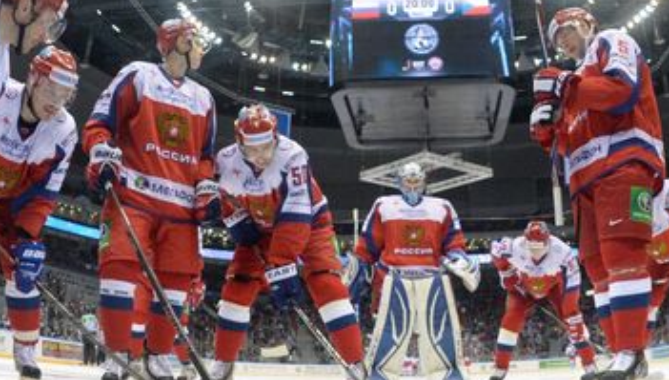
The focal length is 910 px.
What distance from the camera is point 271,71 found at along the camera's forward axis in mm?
20858

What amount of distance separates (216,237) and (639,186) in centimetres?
2019

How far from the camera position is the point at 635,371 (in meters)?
3.11

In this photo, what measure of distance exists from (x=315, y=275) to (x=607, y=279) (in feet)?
4.26

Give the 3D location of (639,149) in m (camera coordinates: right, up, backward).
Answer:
(1.11, 0.14, -3.21)

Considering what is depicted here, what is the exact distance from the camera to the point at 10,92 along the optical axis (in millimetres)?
3791

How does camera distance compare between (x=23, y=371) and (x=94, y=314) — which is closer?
(x=23, y=371)

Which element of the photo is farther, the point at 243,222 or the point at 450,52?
the point at 450,52

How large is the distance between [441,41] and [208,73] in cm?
1239

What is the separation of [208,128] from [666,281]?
3.29 metres

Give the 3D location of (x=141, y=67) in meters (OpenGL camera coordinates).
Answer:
(-0.83, 0.54, -4.04)

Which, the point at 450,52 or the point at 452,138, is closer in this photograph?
the point at 450,52

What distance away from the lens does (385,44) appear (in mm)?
8758

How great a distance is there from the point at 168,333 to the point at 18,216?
30.9 inches

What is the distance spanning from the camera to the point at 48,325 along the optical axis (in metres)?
15.0

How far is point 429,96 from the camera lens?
9976 mm

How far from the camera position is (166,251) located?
155 inches

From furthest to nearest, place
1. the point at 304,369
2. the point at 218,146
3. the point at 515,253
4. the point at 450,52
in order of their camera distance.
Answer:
the point at 218,146 → the point at 304,369 → the point at 450,52 → the point at 515,253

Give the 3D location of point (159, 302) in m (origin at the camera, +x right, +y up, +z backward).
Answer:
(-0.72, -0.46, -3.89)

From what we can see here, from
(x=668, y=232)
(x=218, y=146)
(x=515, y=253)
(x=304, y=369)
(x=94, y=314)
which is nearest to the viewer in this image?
(x=668, y=232)

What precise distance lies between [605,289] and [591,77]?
2.89 feet

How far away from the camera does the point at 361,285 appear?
763 centimetres

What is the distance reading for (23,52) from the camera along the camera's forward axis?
3231 mm
